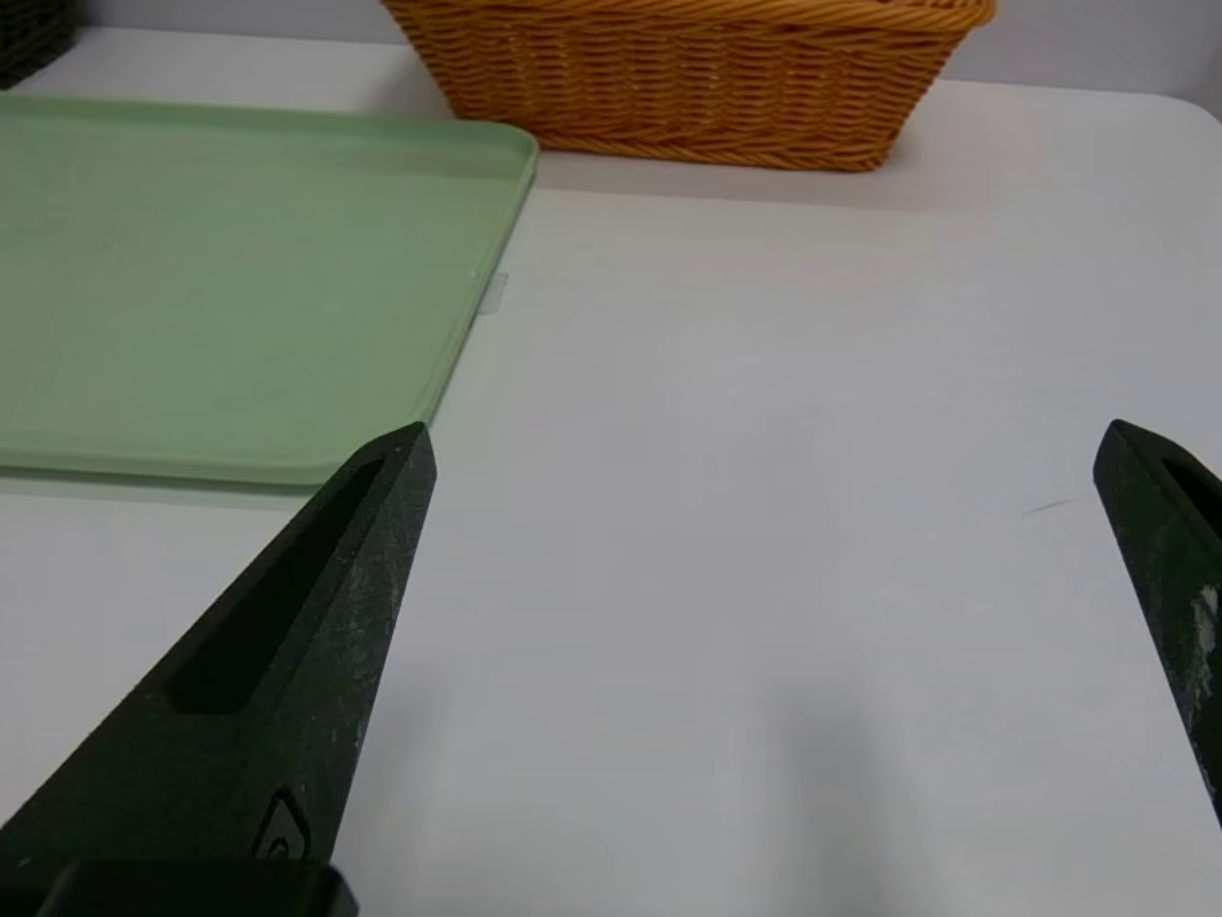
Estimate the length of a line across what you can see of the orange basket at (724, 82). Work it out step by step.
Physical span ≈ 23.9 cm
Edges: (439, 85), (928, 85)
Span in the image = 928 − 439 = 489 px
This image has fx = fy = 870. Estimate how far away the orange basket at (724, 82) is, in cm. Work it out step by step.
Distance from the camera = focal length × physical span / span in the image = 870 × 23.9 / 489 = 42.5 cm
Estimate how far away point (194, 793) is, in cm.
6.5
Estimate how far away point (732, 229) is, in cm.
40.1
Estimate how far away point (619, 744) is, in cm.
20.7
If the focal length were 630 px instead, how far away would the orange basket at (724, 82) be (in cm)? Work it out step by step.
Distance from the camera = focal length × physical span / span in the image = 630 × 23.9 / 489 = 30.8 cm
